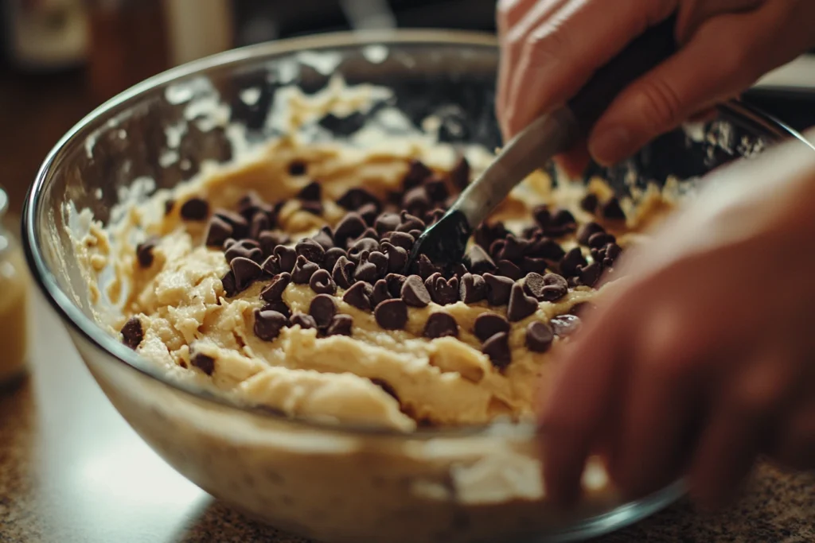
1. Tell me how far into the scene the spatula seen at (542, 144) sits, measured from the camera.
0.42 m
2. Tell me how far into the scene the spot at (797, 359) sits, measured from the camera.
0.28 m
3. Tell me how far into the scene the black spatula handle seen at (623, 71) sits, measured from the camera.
0.43 m
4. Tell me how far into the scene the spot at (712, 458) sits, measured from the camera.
0.29 m
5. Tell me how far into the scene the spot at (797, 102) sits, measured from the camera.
0.53 m
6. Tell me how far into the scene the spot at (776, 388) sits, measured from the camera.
0.28 m
